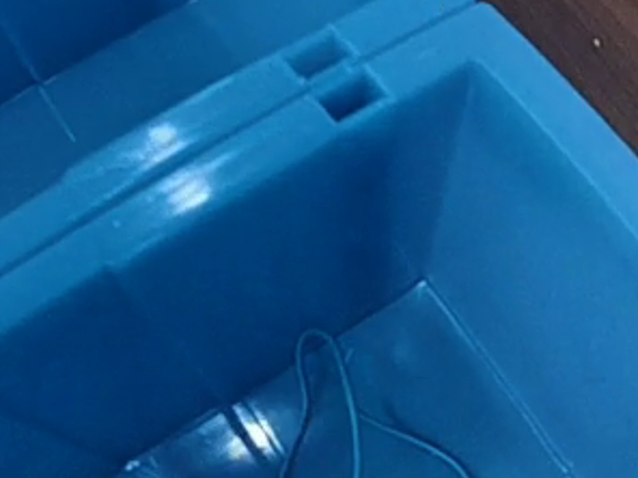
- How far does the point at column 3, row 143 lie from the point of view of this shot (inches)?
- Approximately 10.4 inches.
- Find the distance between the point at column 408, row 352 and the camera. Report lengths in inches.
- Looks like 8.8 inches.
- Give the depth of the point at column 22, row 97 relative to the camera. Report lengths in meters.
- Maybe 0.273 meters.
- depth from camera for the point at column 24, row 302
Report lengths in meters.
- Roughly 0.118 meters.
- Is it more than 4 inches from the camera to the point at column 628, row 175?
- Yes
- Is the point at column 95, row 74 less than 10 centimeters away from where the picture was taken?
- No
